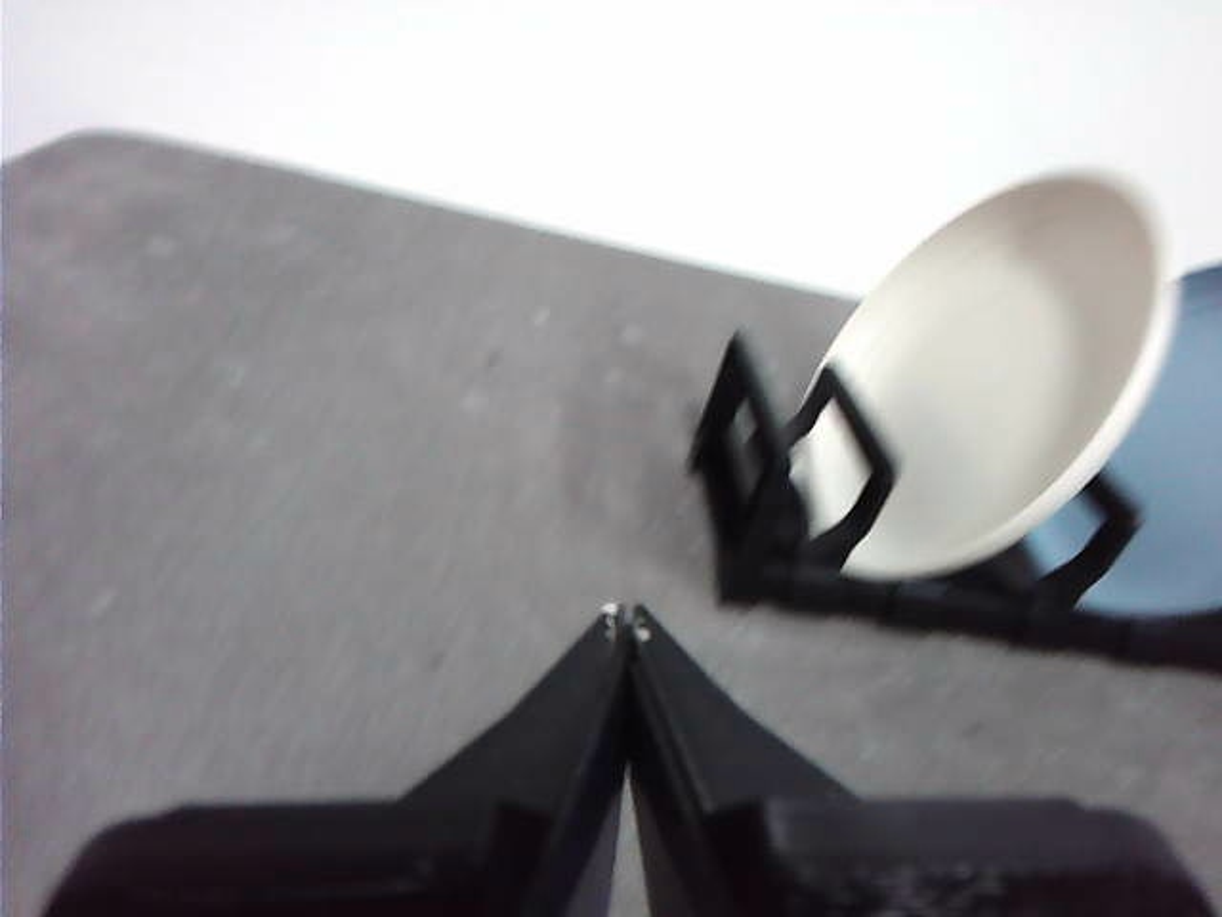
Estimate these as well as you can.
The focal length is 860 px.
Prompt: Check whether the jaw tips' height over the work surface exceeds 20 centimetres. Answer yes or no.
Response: No.

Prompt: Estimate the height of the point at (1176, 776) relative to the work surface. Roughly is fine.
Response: 0 centimetres.

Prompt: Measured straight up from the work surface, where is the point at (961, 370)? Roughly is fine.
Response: 10 centimetres.

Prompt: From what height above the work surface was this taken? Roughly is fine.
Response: 24 centimetres.

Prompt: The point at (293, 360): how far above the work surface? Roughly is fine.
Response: 0 centimetres.

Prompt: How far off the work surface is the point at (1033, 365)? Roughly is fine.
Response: 12 centimetres.

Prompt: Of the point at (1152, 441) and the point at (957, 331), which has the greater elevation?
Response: The point at (957, 331).

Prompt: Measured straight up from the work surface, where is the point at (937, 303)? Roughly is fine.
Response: 11 centimetres.

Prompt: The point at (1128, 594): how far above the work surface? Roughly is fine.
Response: 4 centimetres.

